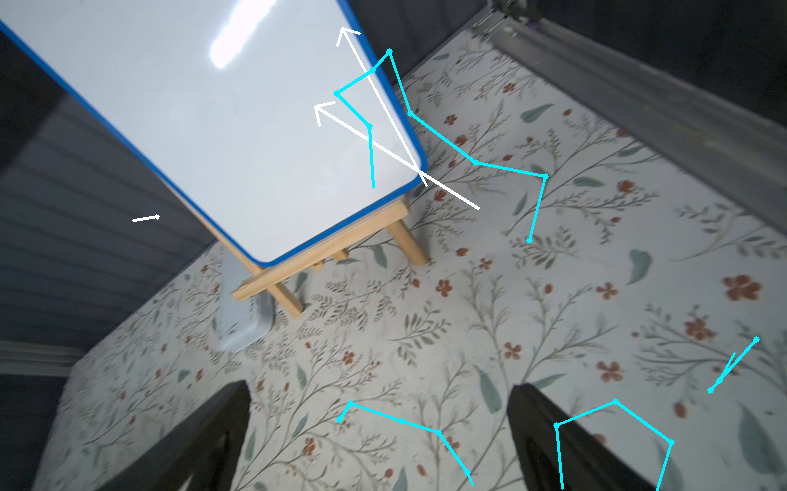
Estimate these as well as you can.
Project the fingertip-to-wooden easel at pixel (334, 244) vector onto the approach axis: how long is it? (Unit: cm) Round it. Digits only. 17
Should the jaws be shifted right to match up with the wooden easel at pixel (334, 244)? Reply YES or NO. NO
